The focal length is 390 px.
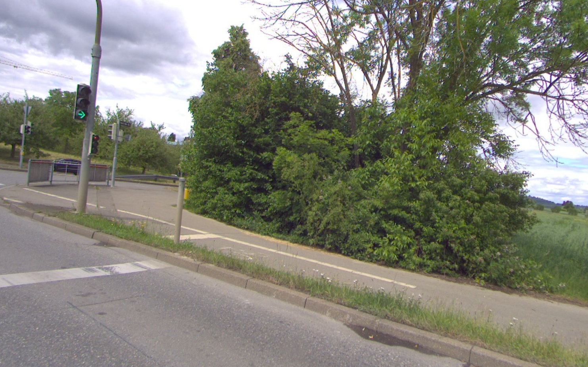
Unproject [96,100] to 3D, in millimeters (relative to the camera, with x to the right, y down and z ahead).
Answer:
(-4889, -1996, 10275)

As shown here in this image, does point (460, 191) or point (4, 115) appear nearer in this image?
point (460, 191)

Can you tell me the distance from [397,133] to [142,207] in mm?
9493

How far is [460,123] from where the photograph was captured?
38.9 ft

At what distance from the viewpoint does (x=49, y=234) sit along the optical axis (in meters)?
7.94

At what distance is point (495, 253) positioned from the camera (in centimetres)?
978

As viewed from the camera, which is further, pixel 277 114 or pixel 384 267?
pixel 277 114

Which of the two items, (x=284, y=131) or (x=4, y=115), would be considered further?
(x=4, y=115)

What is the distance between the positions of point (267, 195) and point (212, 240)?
12.9 ft

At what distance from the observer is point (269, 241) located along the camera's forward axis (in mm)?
11055

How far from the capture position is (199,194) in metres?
15.1

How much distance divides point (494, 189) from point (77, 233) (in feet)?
31.8

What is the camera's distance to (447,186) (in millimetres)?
9977

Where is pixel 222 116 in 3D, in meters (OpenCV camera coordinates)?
(-2.65, -2.41, 15.01)

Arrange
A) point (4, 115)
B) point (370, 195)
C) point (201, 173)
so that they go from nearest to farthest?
point (370, 195)
point (201, 173)
point (4, 115)

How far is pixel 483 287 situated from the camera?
28.8ft

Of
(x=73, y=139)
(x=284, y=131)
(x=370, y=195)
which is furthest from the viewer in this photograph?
(x=73, y=139)

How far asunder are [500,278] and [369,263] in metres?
3.22

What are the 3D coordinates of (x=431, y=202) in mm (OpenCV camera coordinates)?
(3556, 477, 9883)

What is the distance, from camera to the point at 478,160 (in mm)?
9761

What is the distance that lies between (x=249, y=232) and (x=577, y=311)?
28.6ft

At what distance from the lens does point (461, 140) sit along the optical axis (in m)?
10.1

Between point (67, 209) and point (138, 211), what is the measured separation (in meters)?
2.74
